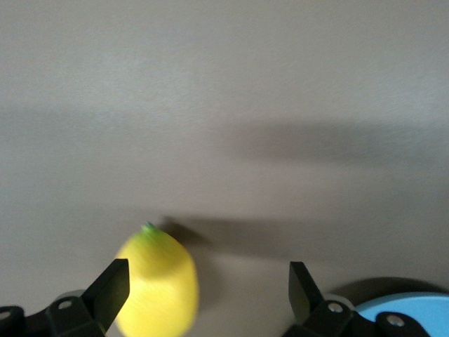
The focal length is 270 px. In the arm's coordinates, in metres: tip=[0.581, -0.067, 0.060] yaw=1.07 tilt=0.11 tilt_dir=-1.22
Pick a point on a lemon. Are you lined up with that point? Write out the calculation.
Lemon: pixel (158, 288)
Where the gripper would land: (220, 232)
Error right in the image ≈ -0.039 m
Error up in the image ≈ -0.021 m
Image right, in the arm's axes = (cos(yaw), sin(yaw)) = (cos(1.07), sin(1.07)) = (0.480, 0.877)
Image up, in the arm's axes = (-sin(yaw), cos(yaw)) = (-0.877, 0.480)
Move = error right × image right + error up × image up = -0.039 × (0.480, 0.877) + (-0.021) × (-0.877, 0.480) = (0.000, -0.044) m
Goal = tip + move = (0.581, -0.067) + (0.000, -0.044) = (0.581, -0.111) m
Distance to move = √(0.000² + (-0.044)²) = 0.044 m
Lined up (within 0.02 m)? 0.044 ≥ 0.02, so no
